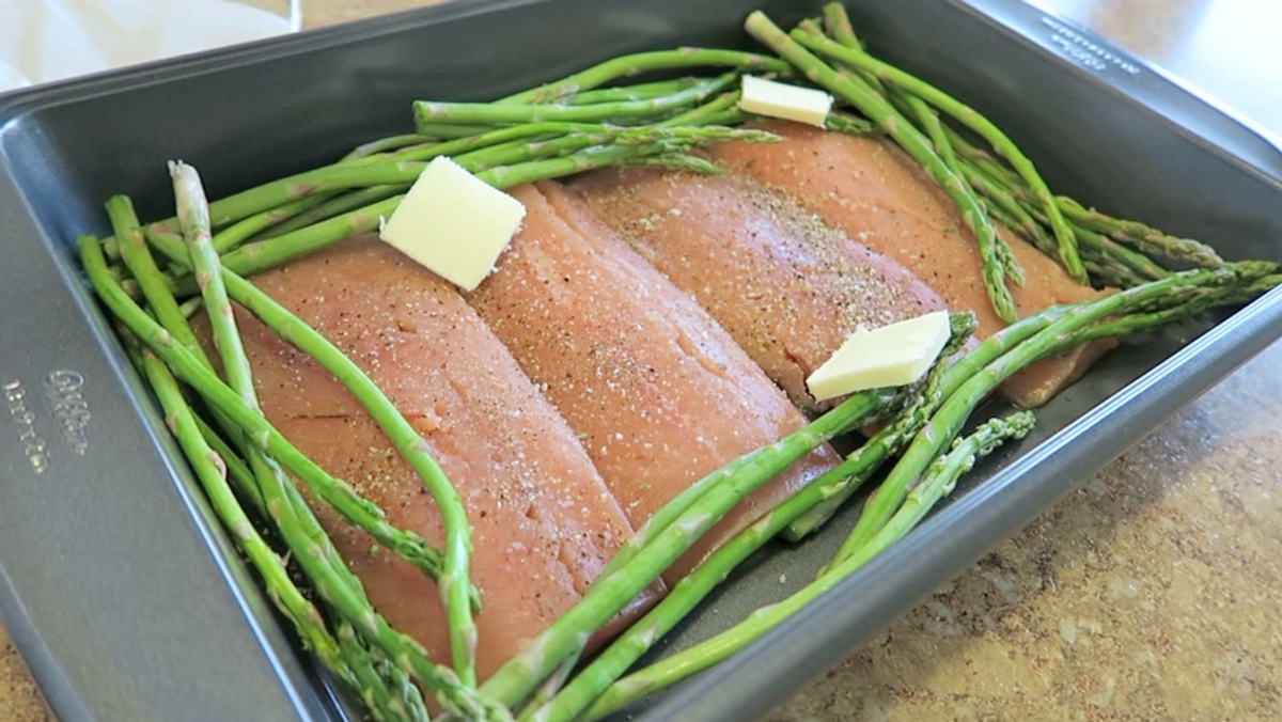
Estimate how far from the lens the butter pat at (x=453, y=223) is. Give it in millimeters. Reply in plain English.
Somewhere near 430 millimetres.
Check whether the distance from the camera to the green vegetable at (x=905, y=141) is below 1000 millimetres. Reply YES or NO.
YES
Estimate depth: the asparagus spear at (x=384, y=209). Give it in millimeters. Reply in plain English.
Looks like 436 millimetres.
